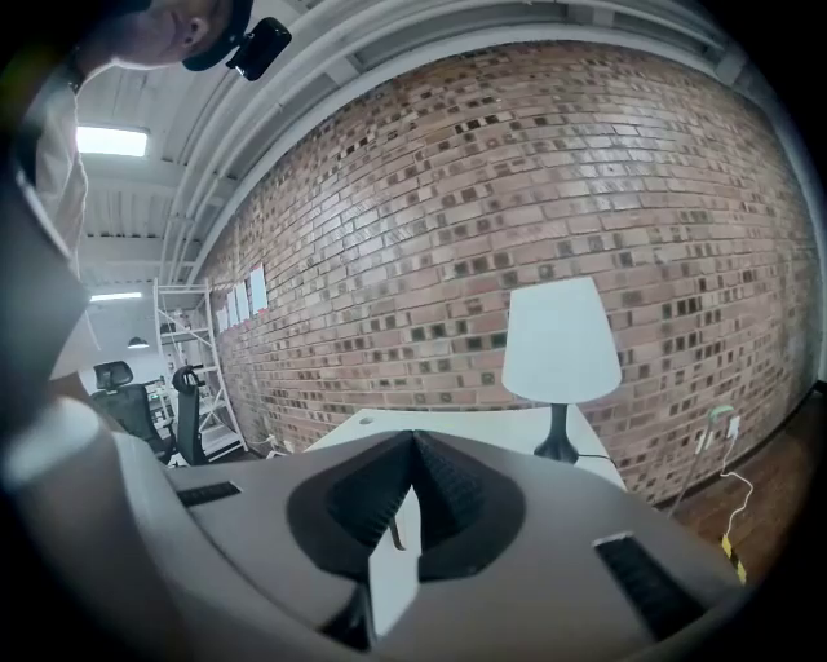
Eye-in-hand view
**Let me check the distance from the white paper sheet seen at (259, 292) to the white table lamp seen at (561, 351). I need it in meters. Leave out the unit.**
1.425

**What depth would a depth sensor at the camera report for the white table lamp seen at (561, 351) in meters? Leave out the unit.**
0.231

